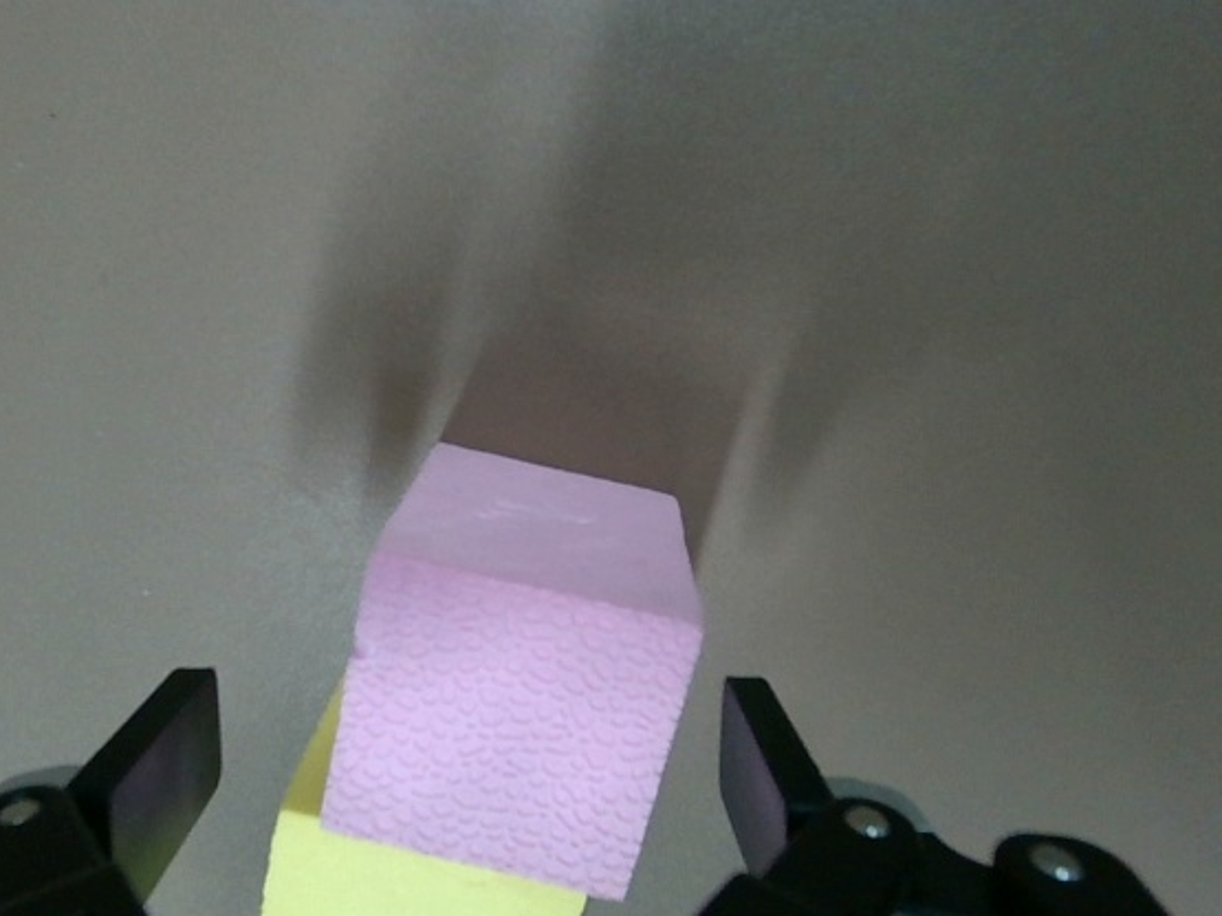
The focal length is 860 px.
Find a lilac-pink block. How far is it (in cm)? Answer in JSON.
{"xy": [529, 628], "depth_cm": 14.8}
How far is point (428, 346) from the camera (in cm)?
20.3
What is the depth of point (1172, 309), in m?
0.19
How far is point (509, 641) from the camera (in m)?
0.15
